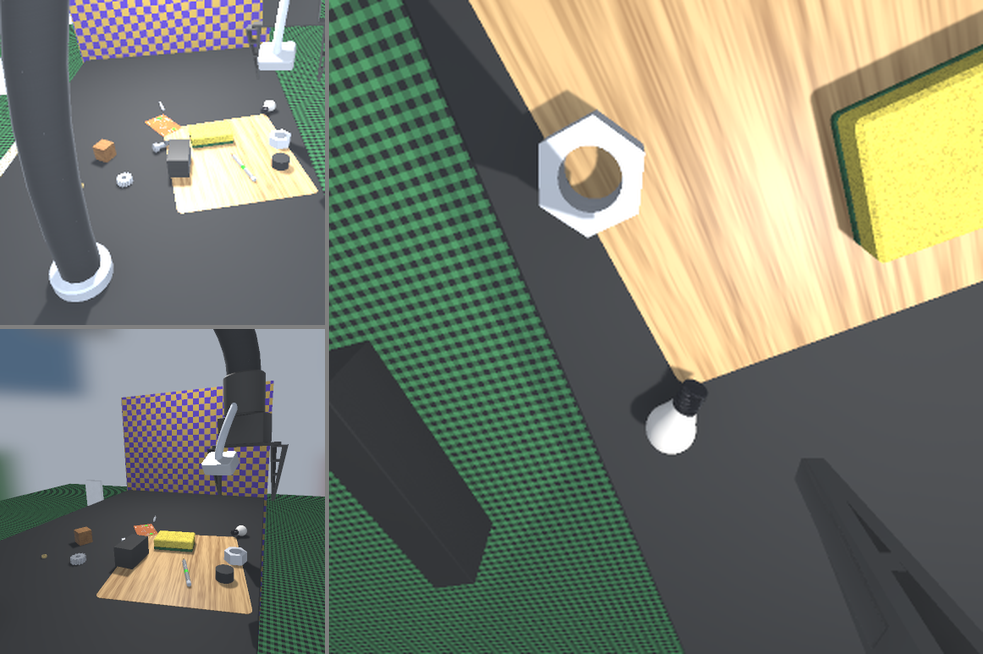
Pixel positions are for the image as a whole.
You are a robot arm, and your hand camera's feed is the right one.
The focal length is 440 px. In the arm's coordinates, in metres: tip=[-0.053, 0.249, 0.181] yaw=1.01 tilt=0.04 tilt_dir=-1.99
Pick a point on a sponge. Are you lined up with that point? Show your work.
Sponge: at (944, 149)
Where the gripper would land: (595, 252)
Gap right in the image ~ 0.120 m
Gap up in the image ~ 0.050 m
Image right, in the arm's axes = (cos(yaw), sin(yaw)) = (cos(1.01), sin(1.01)) = (0.532, 0.847)
Image up, in the arm's axes = (-sin(yaw), cos(yaw)) = (-0.847, 0.532)
Move = gap right * image right + gap up * image up = 0.120 * (0.532, 0.847) + 0.050 * (-0.847, 0.532) = (0.021, 0.128) m
Target = tip + move = (-0.053, 0.249) + (0.021, 0.128) = (-0.032, 0.377) m
Distance to move = sqrt(0.021**2 + 0.128**2) = 0.130 m
Lined up (within 0.02 m)? 0.130 >= 0.02, so no
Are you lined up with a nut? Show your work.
Nut: at (568, 198)
Where the gripper would land: (595, 252)
Gap right in the image ~ -0.009 m
Gap up in the image ~ 0.028 m
Image right, in the arm's axes = (cos(yaw), sin(yaw)) = (cos(1.01), sin(1.01)) = (0.532, 0.847)
Image up, in the arm's axes = (-sin(yaw), cos(yaw)) = (-0.847, 0.532)
Move = gap right * image right + gap up * image up = -0.009 * (0.532, 0.847) + 0.028 * (-0.847, 0.532) = (-0.029, 0.007) m
Target = tip + move = (-0.053, 0.249) + (-0.029, 0.007) = (-0.082, 0.256) m
Distance to move = sqrt((-0.029)**2 + 0.007**2) = 0.030 m
Lined up (within 0.02 m)? 0.030 >= 0.02, so no
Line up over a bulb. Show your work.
Bulb: at (677, 420)
Where the gripper would land: (595, 252)
Gap right in the image ~ 0.043 m
Gap up in the image ~ -0.080 m
Image right, in the arm's axes = (cos(yaw), sin(yaw)) = (cos(1.01), sin(1.01)) = (0.532, 0.847)
Image up, in the arm's axes = (-sin(yaw), cos(yaw)) = (-0.847, 0.532)
Move = gap right * image right + gap up * image up = 0.043 * (0.532, 0.847) + (-0.080) * (-0.847, 0.532) = (0.091, -0.006) m
Target = tip + move = (-0.053, 0.249) + (0.091, -0.006) = (0.038, 0.243) m
Distance to move = sqrt(0.091**2 + (-0.006)**2) = 0.091 m
Lined up to begin with (within 0.02 m)? 0.091 >= 0.02, so no
